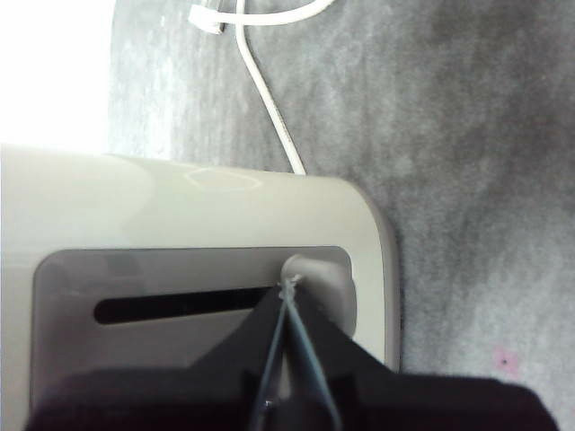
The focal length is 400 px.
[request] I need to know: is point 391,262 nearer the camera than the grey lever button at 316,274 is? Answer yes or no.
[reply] no
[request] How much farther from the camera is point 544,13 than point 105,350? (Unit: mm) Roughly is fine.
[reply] 33 mm
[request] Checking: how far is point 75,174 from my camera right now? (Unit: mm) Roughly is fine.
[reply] 131 mm
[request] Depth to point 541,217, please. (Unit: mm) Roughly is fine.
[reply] 157 mm
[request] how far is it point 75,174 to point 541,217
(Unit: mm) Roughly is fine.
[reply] 168 mm
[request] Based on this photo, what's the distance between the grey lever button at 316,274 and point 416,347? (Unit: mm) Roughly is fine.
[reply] 77 mm
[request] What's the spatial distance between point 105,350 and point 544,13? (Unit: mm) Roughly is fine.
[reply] 197 mm
